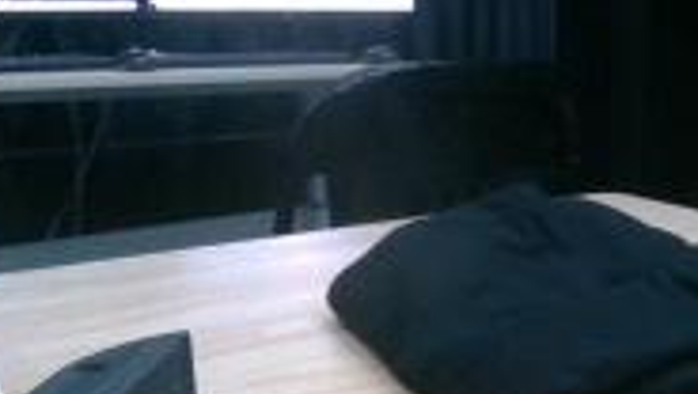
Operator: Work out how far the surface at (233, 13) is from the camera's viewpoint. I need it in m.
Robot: About 1.967 metres.
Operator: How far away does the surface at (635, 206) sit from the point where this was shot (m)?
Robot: About 0.649 metres.
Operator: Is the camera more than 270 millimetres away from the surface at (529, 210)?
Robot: Yep.
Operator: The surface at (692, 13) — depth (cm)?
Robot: About 142.6 centimetres.
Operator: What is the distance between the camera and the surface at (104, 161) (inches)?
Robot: About 79.7 inches.
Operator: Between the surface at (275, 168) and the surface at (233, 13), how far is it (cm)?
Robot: About 39.0 centimetres.
